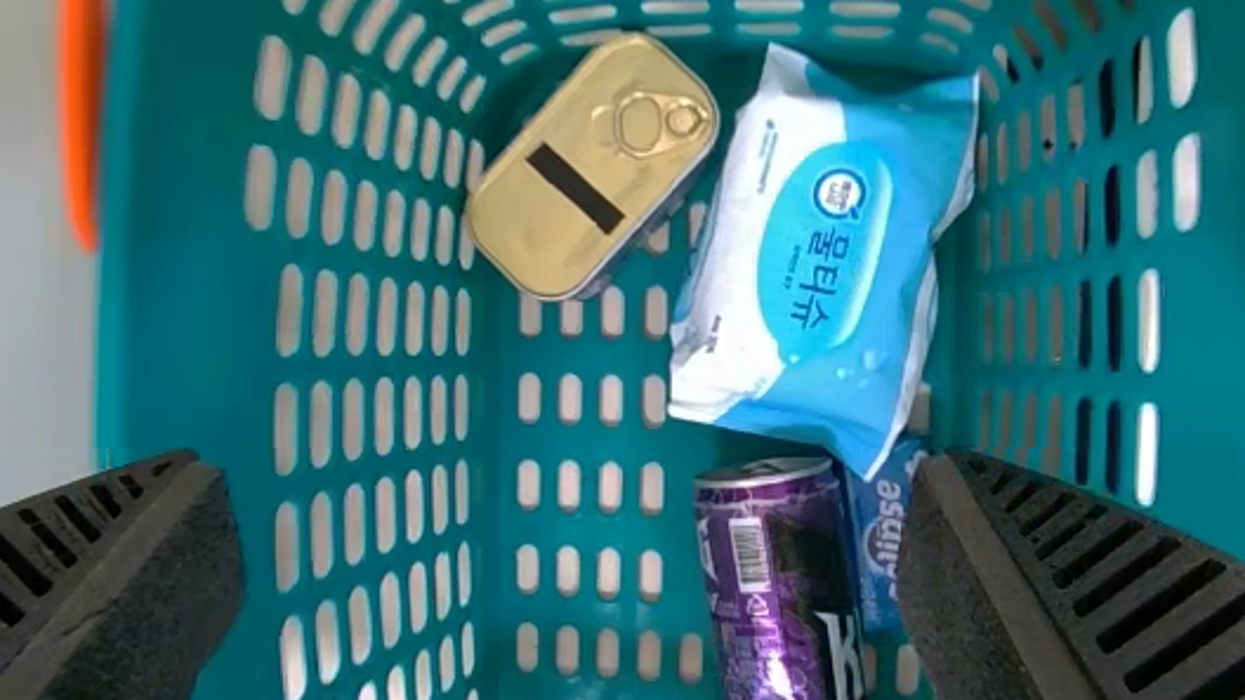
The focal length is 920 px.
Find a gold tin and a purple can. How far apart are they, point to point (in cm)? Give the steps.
Gold tin: pixel (611, 152), depth: about 33.2 cm
Purple can: pixel (772, 529), depth: about 32.6 cm
Difference across the image: about 14.6 cm
Depth difference = 33.2 - 32.6 = 0.6 cm
Total distance = sqrt(difference across the image^2 + depth difference^2) = sqrt(14.6^2 + 0.6^2) = 14.6 cm
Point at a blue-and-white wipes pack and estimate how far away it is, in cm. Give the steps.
Pixel: (809, 298)
Edges: (771, 433), (875, 96)
Span in the image = sqrt((875 - 771)^2 + (433 - 96)^2) = 353 px
Actual span: about 12.9 cm
Distance = focal length * actual span / span in the image = 920 * 12.9 / 353 = 33.6 cm
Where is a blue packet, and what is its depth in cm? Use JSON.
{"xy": [878, 503], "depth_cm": 35.4}
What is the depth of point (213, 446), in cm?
22.6
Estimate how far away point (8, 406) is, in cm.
29.8
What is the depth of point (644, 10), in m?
0.330
